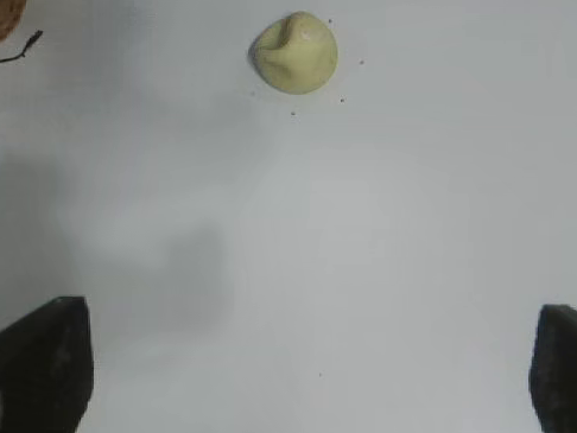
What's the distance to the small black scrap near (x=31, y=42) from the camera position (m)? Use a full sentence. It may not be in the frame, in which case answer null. From the viewpoint of this photo, the small black scrap near (x=31, y=42) is 0.454 m away.
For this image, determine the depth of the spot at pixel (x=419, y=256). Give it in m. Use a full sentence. Along the camera's viewing axis, the spot at pixel (x=419, y=256) is 0.402 m out.
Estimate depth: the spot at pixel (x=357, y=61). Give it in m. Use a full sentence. Measured from the camera, the spot at pixel (x=357, y=61) is 0.451 m away.
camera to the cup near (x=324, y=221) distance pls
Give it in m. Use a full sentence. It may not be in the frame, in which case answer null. null
